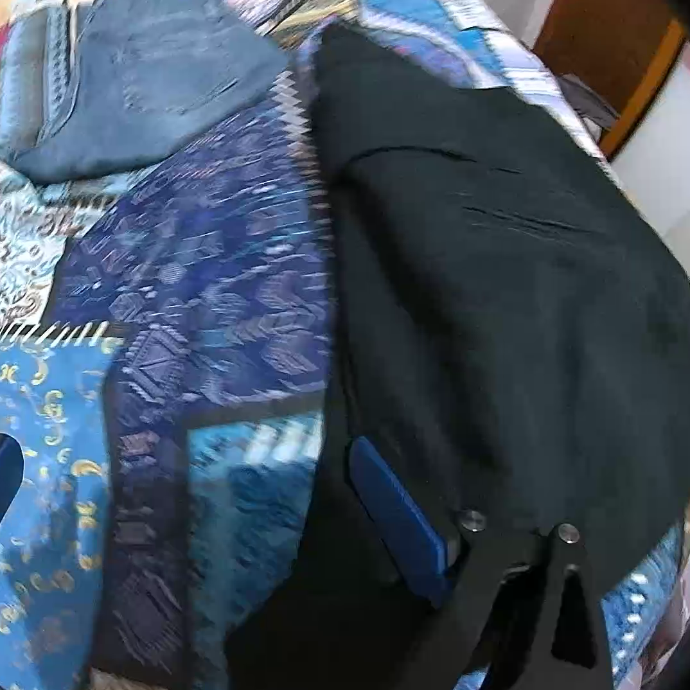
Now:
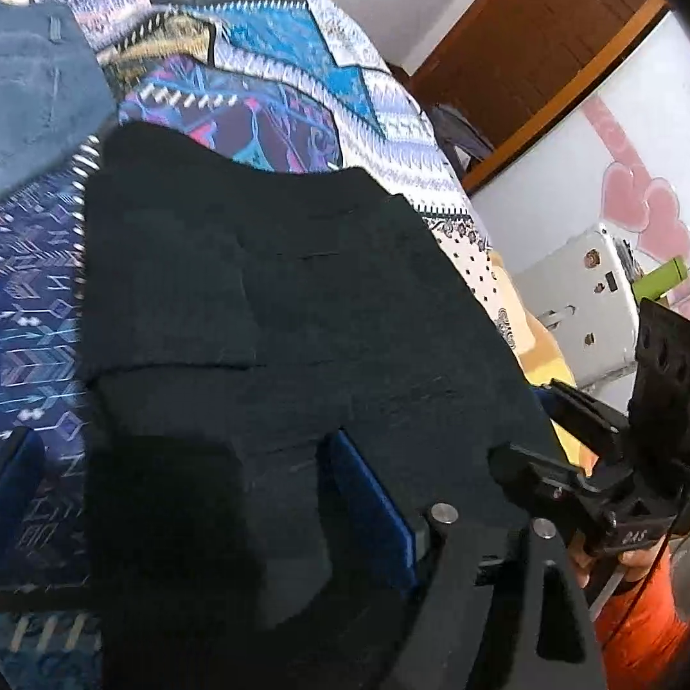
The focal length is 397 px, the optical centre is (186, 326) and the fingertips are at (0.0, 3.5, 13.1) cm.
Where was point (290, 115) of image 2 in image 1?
[432, 62]
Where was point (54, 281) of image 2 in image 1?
[283, 163]
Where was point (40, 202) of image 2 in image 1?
[248, 122]
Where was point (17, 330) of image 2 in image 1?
[254, 198]
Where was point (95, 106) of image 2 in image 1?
[271, 61]
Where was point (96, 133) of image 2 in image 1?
[286, 71]
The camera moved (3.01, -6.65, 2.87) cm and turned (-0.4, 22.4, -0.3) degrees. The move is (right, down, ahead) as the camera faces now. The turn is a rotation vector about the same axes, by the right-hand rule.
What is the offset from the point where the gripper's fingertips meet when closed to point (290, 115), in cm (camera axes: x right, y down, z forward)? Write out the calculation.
Match in image 1: (432, 62)
Lens distortion: too large to triangulate
Depth ≈ 26.5 cm
Right of the camera ≈ 7.9 cm
Down from the camera ≈ -16.1 cm
Offset = (right, down, depth) - fingertips = (7.9, -16.1, 26.5) - (0.0, 3.5, 13.1) = (7.9, -19.6, 13.4) cm
Between the fingers? no
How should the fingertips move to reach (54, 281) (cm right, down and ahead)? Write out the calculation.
Match in image 1: (283, 163)
Lens distortion: too large to triangulate
Depth ≈ 16.5 cm
Right of the camera ≈ -5.7 cm
Down from the camera ≈ -1.9 cm
Offset = (right, down, depth) - fingertips = (-5.7, -1.9, 16.5) - (0.0, 3.5, 13.1) = (-5.7, -5.4, 3.4) cm
Between the fingers? no
